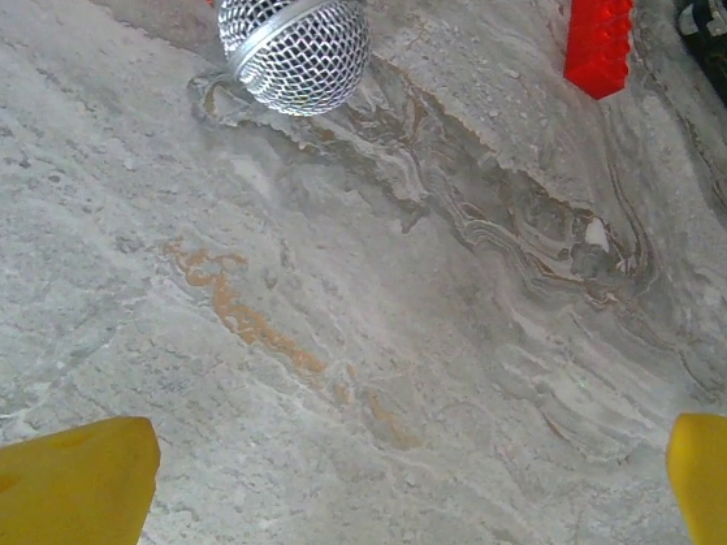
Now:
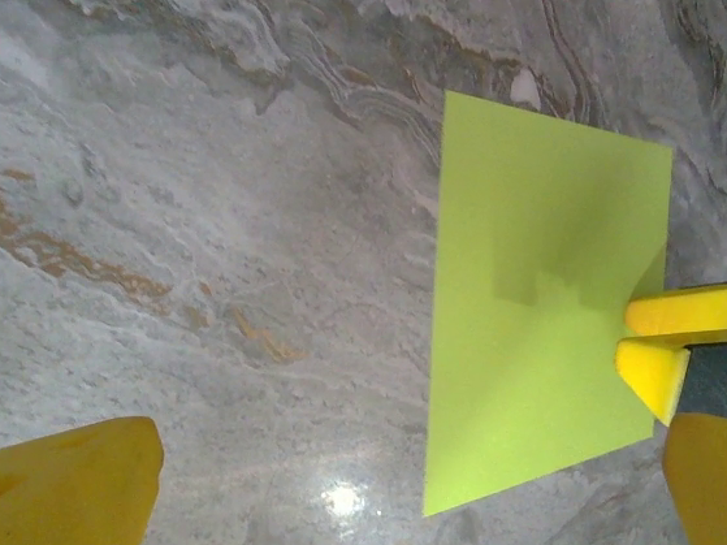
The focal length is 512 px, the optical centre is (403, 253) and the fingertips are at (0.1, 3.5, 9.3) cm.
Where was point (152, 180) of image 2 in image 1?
[325, 274]
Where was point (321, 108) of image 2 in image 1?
[448, 233]
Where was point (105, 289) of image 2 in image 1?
[280, 359]
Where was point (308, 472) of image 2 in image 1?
out of view
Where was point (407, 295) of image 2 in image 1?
[503, 401]
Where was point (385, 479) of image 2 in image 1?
out of view
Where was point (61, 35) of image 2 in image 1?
[283, 162]
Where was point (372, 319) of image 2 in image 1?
[474, 418]
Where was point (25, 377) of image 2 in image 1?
[211, 427]
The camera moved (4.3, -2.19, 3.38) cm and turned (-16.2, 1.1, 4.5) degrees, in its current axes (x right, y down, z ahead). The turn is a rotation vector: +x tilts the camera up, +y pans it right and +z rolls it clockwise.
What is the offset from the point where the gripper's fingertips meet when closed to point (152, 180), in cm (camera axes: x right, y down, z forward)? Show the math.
Match in image 1: (325, 274)
Lens distortion: small
Without the rotation = (325, 274) rotated by (16.2, -1.1, -4.5) degrees = (309, 134)
Shift in x = 309 − 152 = 157 px
Pixels from centre = 309 − 403 = -94 px
Depth = (focal length × move right − pixels from centre × move ahead) ÷ shift = (512 × 4.3 − (-94) × 3.38) ÷ 157 = (2201.6 − (-317.72)) ÷ 157 = 2519.32 ÷ 157 = 16.0 cm
Right of the camera = (x − centre x) × depth ÷ focal length = (152 − 403) × 16.0 ÷ 512 = -7.8 cm
Down from the camera = (y − centre y) × depth ÷ focal length = (180 − 253) × 16.0 ÷ 512 = -2.3 cm
Offset = (right, down, depth) − fingertips = (-7.8, -2.3, 16.0) − (0.1, 3.5, 9.3) = (-7.9, -5.8, 6.7) cm
Between the fingers? no
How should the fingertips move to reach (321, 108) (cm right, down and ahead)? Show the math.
Match in image 1: (448, 233)
Lens distortion: small
Without the rotation = (448, 233) rotated by (16.2, -1.1, -4.5) degrees = (433, 79)
Shift in x = 433 − 321 = 112 px
Pixels from centre = 433 − 403 = 30 px
Depth = (focal length × move right − pixels from centre × move ahead) ÷ shift = (512 × 4.3 − 30 × 3.38) ÷ 112 = (2201.6 − 101.4) ÷ 112 = 2100.2 ÷ 112 = 18.8 cm
Right of the camera = (x − centre x) × depth ÷ focal length = (321 − 403) × 18.8 ÷ 512 = -3.0 cm
Down from the camera = (y − centre y) × depth ÷ focal length = (108 − 253) × 18.8 ÷ 512 = -5.3 cm
Offset = (right, down, depth) − fingertips = (-3.0, -5.3, 18.8) − (0.1, 3.5, 9.3) = (-3.1, -8.8, 9.5) cm
Between the fingers? no
